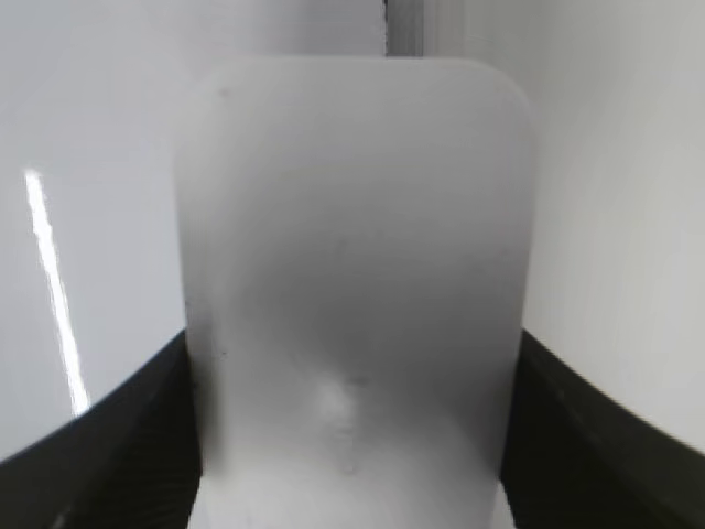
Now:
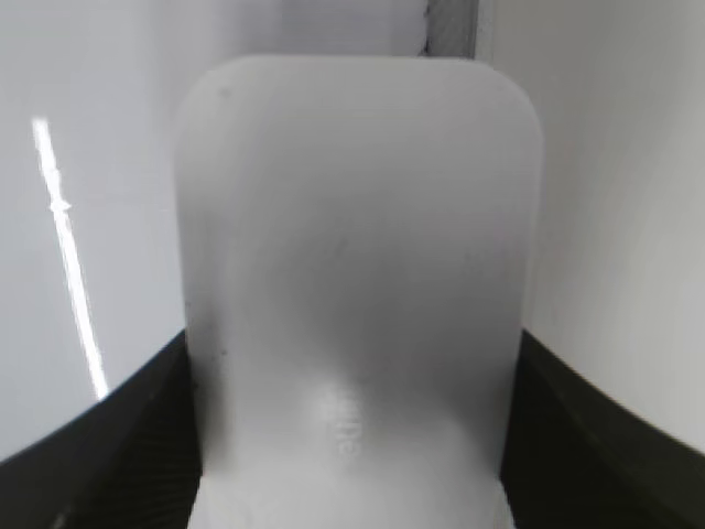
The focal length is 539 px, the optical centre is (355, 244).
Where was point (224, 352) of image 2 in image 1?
moved
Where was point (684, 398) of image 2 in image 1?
[625, 369]
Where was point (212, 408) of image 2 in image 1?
moved
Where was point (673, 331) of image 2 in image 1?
[610, 310]
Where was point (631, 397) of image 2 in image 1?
[581, 368]
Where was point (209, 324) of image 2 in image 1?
moved
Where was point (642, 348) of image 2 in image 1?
[586, 325]
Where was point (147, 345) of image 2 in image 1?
[174, 329]
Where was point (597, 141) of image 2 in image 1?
[538, 154]
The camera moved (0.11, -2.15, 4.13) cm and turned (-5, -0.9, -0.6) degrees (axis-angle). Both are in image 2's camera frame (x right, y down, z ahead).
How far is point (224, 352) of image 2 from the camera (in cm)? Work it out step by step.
Match in image 1: it moved, so can't triangulate
Depth by eye ≈ 10.2 cm
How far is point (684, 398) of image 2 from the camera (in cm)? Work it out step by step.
Match in image 1: (625, 369)
Lens distortion: small
Corrected for the turn = (625, 369) rotated by (5, 0.9, 0.6) degrees = (630, 324)
Shift in y = 324 − 398 = -74 px
Pixels from centre = 324 − 244 = 80 px
Depth = (focal length × move down − pixels from centre × move ahead) ÷ shift = (539 × (-2.15) − 80 × 4.13) ÷ (-74) = (-1158.85 − 330.4) ÷ (-74) = -1489.25 ÷ (-74) = 20.1 cm
